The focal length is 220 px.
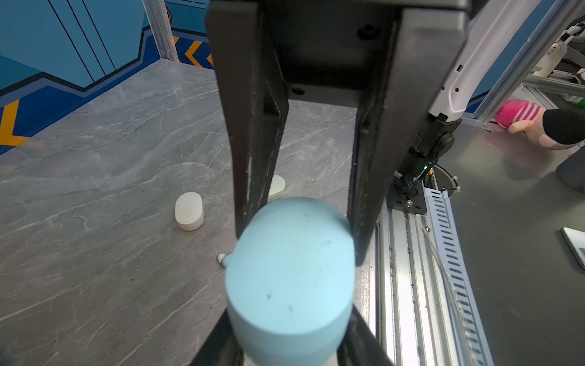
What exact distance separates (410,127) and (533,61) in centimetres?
73.9

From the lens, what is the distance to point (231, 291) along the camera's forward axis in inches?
2.46

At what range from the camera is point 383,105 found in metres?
0.07

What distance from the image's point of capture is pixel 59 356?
0.825 feet

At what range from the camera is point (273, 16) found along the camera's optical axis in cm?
7.5

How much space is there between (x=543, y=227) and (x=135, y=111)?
0.90m

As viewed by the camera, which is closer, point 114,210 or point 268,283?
point 268,283

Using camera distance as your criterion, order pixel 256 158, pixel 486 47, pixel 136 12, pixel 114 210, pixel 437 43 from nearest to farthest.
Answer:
1. pixel 437 43
2. pixel 256 158
3. pixel 486 47
4. pixel 114 210
5. pixel 136 12

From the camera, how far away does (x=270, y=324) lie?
0.06m

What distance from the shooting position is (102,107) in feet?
1.75

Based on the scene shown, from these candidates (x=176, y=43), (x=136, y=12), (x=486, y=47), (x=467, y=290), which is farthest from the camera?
(x=176, y=43)

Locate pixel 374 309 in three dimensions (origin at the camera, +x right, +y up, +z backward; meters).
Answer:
(0.113, -0.163, -0.315)

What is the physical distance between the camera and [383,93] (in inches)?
2.69

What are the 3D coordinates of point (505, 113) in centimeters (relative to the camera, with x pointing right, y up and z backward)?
(58.1, 17.6, -60.7)

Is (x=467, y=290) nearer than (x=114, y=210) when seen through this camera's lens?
Yes

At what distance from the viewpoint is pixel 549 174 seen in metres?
0.52

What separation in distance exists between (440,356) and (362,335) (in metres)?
0.32

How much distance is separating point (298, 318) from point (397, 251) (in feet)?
1.20

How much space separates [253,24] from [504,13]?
0.35 m

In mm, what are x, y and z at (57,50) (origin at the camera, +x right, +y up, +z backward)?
(-526, 277, -483)

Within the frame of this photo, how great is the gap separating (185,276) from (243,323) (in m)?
0.30

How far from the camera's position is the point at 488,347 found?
0.30 m

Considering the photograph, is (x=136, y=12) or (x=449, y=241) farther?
(x=136, y=12)
